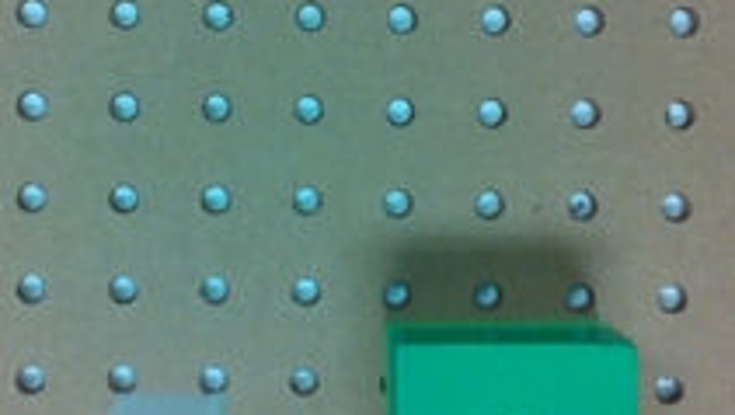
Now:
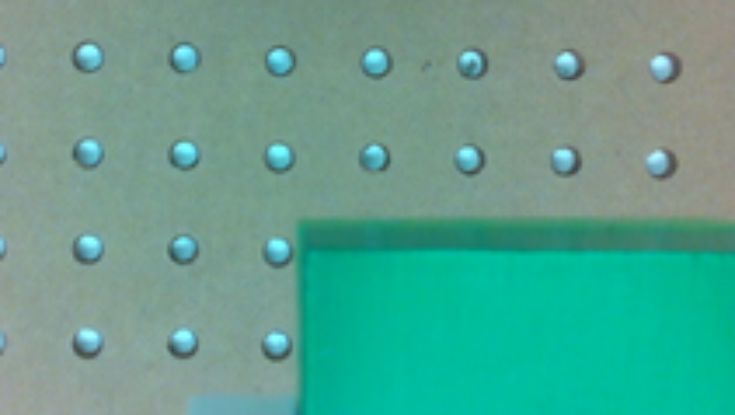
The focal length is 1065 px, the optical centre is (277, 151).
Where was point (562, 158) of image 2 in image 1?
[668, 295]
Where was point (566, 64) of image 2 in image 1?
[672, 206]
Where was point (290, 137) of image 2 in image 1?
[407, 276]
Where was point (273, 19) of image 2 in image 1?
[392, 164]
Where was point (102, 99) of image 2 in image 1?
[229, 239]
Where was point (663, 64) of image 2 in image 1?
out of view
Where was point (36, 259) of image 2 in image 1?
[165, 391]
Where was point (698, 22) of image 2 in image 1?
out of view
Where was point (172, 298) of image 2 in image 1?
out of view
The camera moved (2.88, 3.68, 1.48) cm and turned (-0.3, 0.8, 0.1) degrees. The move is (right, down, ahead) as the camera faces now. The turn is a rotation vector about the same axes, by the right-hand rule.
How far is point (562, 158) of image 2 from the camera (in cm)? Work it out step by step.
Match in image 1: (668, 295)
Lens distortion: small
Corrected for the turn = (668, 295) rotated by (0.3, -0.8, -0.1) degrees = (651, 288)
Disparity in y = 288 - 158 = 130 px
Pixels from centre = 288 - 151 = 137 px
Depth = (focal length * move down - pixels from centre * move ahead) / disparity = (1065 * 3.68 - 137 * 1.48) / 130 = (3919.2 - 202.76) / 130 = 3716.44 / 130 = 28.6 cm
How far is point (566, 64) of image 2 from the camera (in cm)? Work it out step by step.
Match in image 1: (672, 206)
Lens distortion: small
Corrected for the turn = (672, 206) rotated by (0.3, -0.8, -0.1) degrees = (655, 199)
Disparity in y = 199 - 64 = 135 px
Pixels from centre = 199 - 151 = 48 px
Depth = (focal length * move down - pixels from centre * move ahead) / disparity = (1065 * 3.68 - 48 * 1.48) / 135 = (3919.2 - 71.04) / 135 = 3848.16 / 135 = 28.5 cm
